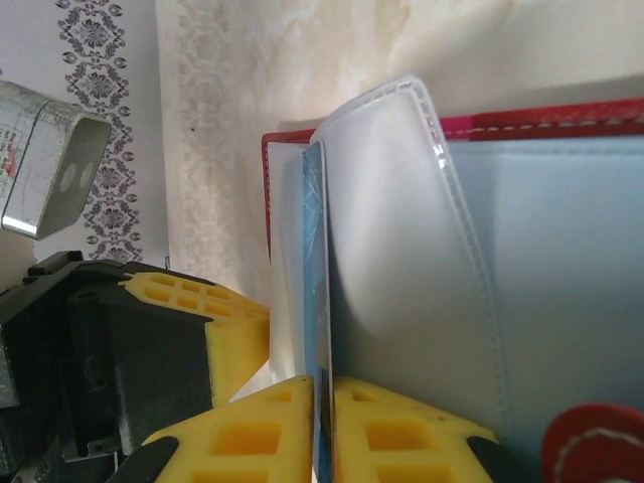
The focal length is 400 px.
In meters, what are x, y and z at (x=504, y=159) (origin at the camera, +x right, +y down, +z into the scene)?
(0.030, -0.014, 0.065)

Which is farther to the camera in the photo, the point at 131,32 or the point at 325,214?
the point at 131,32

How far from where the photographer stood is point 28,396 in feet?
0.371

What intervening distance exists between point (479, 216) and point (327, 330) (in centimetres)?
4.9

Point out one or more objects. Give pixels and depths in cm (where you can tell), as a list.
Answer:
- bluish credit card [315,253]: 11.0 cm
- clear pocket [404,253]

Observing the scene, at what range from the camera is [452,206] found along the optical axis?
0.074m

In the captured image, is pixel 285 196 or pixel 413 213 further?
pixel 285 196

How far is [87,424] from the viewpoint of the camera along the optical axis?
142mm

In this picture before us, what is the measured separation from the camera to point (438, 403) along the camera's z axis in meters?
0.081

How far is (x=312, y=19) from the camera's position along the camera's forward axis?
12.3 cm

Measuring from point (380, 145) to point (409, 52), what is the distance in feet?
0.067

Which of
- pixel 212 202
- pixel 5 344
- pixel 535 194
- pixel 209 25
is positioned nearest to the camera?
pixel 535 194

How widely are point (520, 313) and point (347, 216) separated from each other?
0.048m

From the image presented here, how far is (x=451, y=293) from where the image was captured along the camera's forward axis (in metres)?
0.077

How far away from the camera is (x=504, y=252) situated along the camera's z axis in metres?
0.067

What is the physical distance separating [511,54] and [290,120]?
0.093 meters

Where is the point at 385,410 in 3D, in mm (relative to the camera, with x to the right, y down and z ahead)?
(12, 30, 73)

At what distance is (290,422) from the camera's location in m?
0.069
